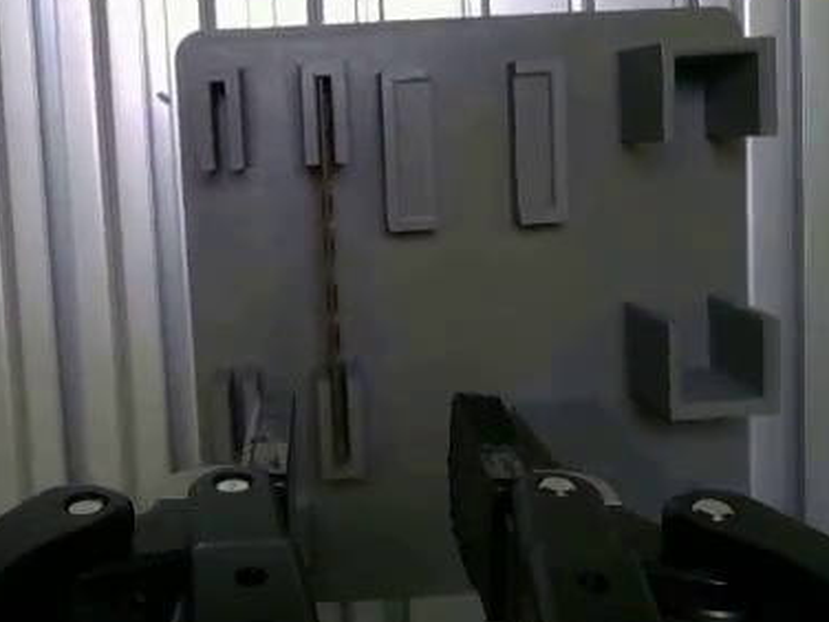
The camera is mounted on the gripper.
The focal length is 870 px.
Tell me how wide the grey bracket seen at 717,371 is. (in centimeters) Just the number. 5.0
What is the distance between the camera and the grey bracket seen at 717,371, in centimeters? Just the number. 31.8
